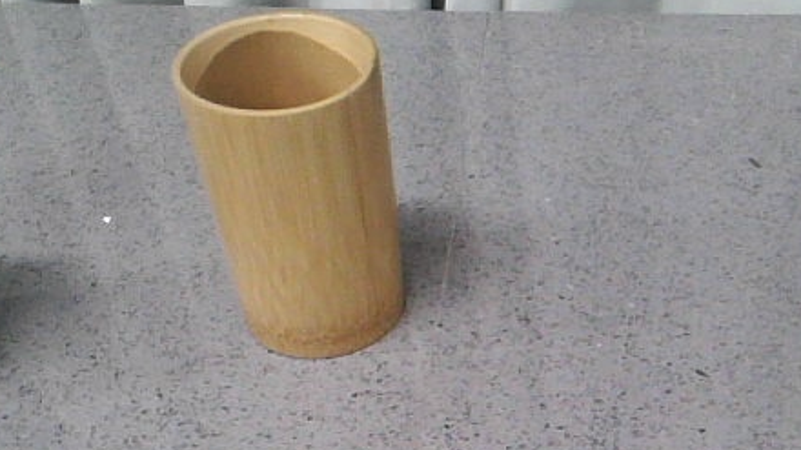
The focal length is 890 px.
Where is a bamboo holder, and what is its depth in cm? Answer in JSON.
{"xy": [279, 90], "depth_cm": 39.5}
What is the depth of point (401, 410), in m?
0.389
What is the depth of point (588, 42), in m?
0.625
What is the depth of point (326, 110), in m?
0.329
